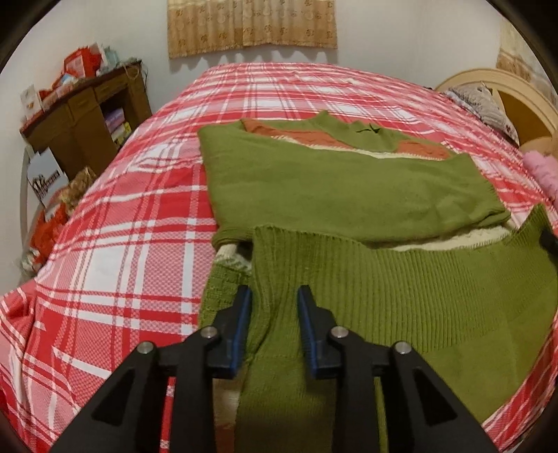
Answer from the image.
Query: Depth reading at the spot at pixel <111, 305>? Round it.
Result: around 12 cm
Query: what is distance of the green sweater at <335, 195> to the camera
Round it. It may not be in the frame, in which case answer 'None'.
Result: around 16 cm
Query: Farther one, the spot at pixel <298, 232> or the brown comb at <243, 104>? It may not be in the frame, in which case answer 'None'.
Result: None
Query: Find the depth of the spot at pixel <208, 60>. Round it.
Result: around 137 cm
